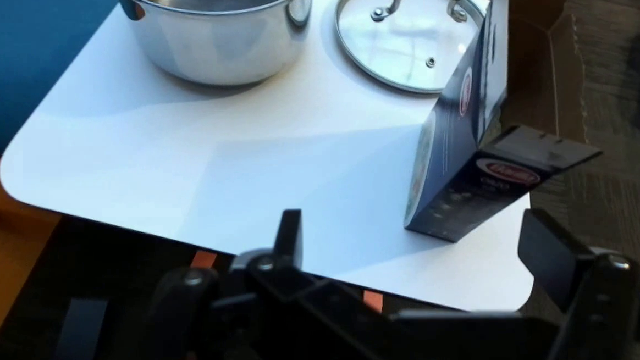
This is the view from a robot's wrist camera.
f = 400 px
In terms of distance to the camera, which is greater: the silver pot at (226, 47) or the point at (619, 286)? The silver pot at (226, 47)
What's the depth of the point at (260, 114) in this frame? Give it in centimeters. 36.3cm
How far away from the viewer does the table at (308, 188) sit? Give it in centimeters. 33.5cm
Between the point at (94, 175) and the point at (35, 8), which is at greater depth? The point at (35, 8)
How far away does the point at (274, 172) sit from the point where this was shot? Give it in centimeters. 33.8cm
